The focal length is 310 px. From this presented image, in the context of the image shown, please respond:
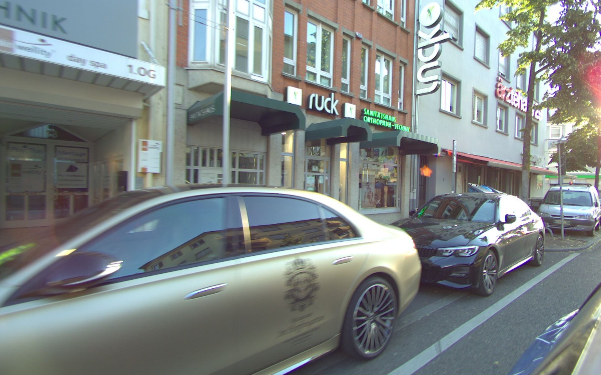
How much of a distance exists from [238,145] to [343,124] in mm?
2458

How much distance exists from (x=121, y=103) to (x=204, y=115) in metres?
1.64

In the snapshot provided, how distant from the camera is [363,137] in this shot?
7873 millimetres

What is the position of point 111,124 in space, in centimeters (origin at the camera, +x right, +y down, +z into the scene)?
(-373, -121, 609)

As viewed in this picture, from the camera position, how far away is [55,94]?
14.7 ft

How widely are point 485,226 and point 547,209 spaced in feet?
29.7

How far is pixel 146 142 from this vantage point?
559 centimetres

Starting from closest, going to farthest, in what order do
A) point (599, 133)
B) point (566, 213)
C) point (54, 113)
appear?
point (54, 113), point (566, 213), point (599, 133)

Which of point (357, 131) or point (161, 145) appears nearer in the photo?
point (161, 145)

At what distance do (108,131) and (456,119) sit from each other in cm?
1346

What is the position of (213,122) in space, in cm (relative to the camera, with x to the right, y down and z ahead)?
(-186, -133, 660)

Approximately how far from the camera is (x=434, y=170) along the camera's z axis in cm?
1295

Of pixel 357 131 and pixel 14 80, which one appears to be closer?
pixel 14 80

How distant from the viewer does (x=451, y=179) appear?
544 inches

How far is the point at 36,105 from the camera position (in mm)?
4643

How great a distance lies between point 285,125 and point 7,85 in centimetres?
445

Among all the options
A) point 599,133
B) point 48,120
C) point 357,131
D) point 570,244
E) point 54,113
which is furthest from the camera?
point 599,133

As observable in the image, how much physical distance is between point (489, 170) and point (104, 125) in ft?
59.1

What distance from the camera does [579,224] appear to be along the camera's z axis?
10.8 m

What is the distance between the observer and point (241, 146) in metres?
7.07

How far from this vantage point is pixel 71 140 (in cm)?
935

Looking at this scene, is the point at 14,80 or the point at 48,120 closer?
the point at 14,80

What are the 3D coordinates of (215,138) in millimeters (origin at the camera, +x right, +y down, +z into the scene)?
(-1834, -1004, 6637)
